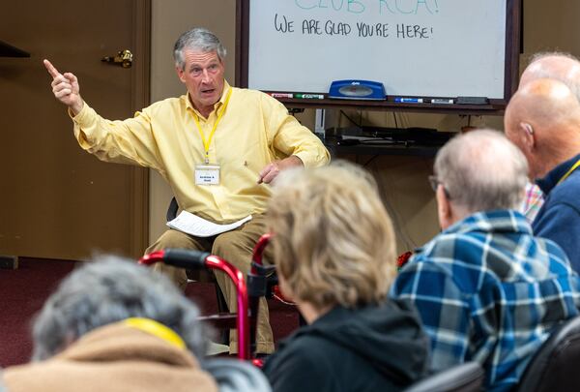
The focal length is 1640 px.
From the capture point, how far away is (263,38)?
7.63 meters

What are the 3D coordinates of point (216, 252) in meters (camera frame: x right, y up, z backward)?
(-0.27, -0.20, -5.92)

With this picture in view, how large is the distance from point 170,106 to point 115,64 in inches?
118

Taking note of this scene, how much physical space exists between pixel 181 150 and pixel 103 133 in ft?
1.22

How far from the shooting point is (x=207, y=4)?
30.3ft

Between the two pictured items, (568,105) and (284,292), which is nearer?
(284,292)

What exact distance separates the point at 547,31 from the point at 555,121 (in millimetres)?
4707

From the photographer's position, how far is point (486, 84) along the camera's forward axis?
7471 mm

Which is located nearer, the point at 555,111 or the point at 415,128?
the point at 555,111

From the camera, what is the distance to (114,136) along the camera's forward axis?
6295 mm

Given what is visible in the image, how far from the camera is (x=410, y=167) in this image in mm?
9145

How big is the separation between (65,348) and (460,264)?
46.3 inches

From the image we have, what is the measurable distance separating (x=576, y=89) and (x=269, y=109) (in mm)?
1843

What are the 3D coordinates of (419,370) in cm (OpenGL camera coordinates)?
(19, -26, -247)

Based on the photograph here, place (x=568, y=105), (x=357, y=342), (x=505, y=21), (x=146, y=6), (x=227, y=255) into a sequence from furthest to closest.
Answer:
1. (x=146, y=6)
2. (x=505, y=21)
3. (x=227, y=255)
4. (x=568, y=105)
5. (x=357, y=342)

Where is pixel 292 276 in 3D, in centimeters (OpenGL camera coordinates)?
(0, -13, -261)

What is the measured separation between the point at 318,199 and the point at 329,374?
0.97 ft

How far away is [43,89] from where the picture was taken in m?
9.70

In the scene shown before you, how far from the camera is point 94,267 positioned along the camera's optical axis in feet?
6.60

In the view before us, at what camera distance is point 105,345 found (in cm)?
177

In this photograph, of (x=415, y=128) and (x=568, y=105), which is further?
(x=415, y=128)

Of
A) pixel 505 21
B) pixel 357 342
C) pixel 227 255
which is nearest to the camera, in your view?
pixel 357 342

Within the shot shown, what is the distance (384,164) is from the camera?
915cm
